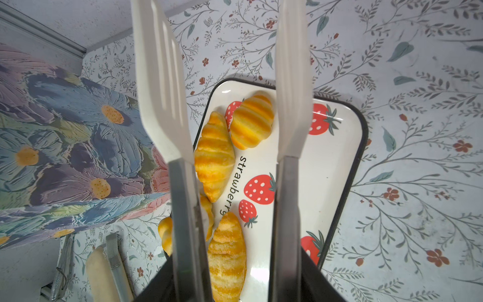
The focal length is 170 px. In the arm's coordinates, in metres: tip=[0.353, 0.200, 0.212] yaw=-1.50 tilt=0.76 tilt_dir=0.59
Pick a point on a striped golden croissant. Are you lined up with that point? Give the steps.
Striped golden croissant: pixel (213, 152)
Spot straight below the gripper: (290, 200)
Offset right in the picture ≈ -0.111 m
Offset up in the picture ≈ 0.072 m
Picture right, in the arm's axes = (cos(yaw), sin(yaw)) = (cos(-1.50), sin(-1.50)) = (0.071, -0.997)
Picture up, in the arm's axes = (-sin(yaw), cos(yaw)) = (0.997, 0.071)
Move = offset right × picture right + offset up × picture up = -0.111 × (0.071, -0.997) + 0.072 × (0.997, 0.071) = (0.064, 0.116) m
New position = tip + move = (0.353, 0.200) + (0.064, 0.116) = (0.417, 0.316) m
Length of the move = √(0.064² + 0.116²) = 0.132 m
Lined up (within 0.02 m)? 0.132 ≥ 0.02, so no
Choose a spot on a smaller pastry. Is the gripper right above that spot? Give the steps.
Smaller pastry: pixel (250, 127)
Spot straight below the gripper: (290, 200)
Offset right in the picture ≈ -0.046 m
Offset up in the picture ≈ 0.104 m
Picture right, in the arm's axes = (cos(yaw), sin(yaw)) = (cos(-1.50), sin(-1.50)) = (0.071, -0.997)
Picture up, in the arm's axes = (-sin(yaw), cos(yaw)) = (0.997, 0.071)
Move = offset right × picture right + offset up × picture up = -0.046 × (0.071, -0.997) + 0.104 × (0.997, 0.071) = (0.100, 0.053) m
New position = tip + move = (0.353, 0.200) + (0.100, 0.053) = (0.453, 0.253) m
Length of the move = √(0.100² + 0.053²) = 0.113 m
Lined up (within 0.02 m)? 0.113 ≥ 0.02, so no
